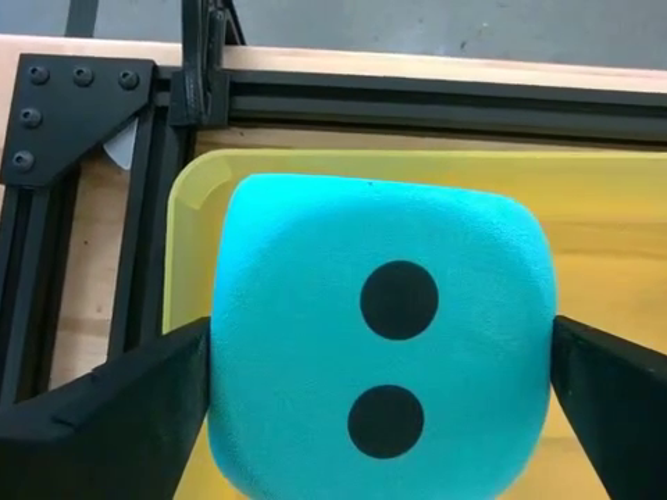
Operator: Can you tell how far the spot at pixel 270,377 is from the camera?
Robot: 9.9cm
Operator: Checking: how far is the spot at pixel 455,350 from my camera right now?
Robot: 10.0cm
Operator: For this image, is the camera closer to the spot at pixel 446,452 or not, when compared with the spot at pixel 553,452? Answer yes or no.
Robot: yes
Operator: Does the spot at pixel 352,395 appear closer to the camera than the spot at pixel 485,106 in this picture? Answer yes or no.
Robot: yes
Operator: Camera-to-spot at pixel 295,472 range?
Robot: 9.8cm
